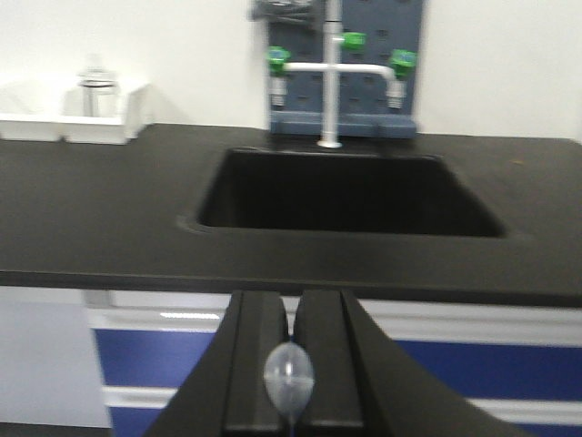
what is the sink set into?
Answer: the dark countertop
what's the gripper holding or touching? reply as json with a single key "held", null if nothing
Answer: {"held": "small rounded pale shiny thing"}
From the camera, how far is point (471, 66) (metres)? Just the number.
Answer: 1.174
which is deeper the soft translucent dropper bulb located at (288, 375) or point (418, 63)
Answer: point (418, 63)
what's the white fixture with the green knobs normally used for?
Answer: running water
